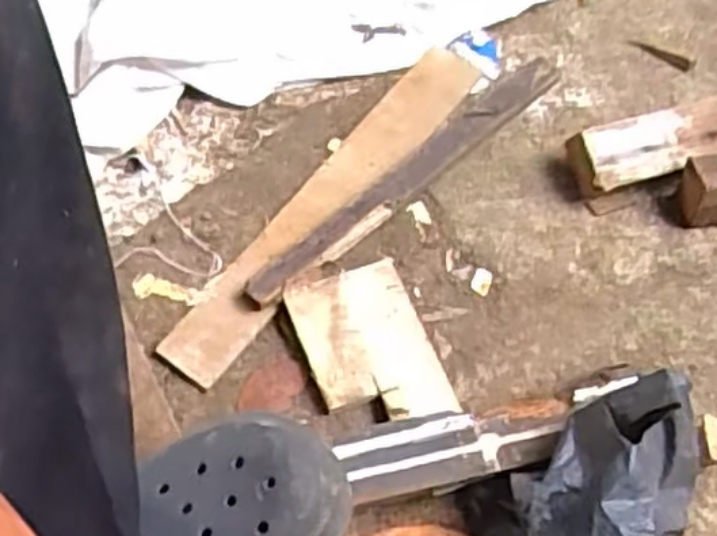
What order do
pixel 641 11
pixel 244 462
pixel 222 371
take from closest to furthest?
1. pixel 244 462
2. pixel 222 371
3. pixel 641 11

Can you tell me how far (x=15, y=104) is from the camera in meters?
0.29

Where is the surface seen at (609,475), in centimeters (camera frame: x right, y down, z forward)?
(16.7, 13.9, 62.3)

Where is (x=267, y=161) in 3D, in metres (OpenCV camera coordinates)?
(-0.089, -0.104, 0.875)

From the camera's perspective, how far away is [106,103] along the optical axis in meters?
0.86

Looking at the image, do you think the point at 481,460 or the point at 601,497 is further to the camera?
the point at 481,460

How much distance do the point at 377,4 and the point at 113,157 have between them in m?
0.33

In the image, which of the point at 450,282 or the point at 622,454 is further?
the point at 450,282

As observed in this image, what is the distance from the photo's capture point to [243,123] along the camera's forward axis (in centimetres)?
89.6

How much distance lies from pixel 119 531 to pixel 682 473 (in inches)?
17.66

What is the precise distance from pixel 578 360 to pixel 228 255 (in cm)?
32.0

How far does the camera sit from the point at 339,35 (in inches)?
37.03

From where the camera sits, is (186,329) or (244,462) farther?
(186,329)

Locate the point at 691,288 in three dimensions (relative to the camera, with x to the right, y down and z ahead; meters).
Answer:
(0.296, 0.018, 0.824)

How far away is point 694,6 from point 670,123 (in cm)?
23.5

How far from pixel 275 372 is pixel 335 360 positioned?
0.176ft

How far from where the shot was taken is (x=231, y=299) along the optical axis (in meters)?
0.79

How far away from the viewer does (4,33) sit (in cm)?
27.1

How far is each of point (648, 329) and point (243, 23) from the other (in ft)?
1.60

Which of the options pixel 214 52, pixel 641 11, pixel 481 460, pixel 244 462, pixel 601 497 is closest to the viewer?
pixel 244 462

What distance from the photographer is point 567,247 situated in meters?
0.84

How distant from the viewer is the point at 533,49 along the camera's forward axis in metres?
0.97

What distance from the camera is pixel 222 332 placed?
30.54 inches
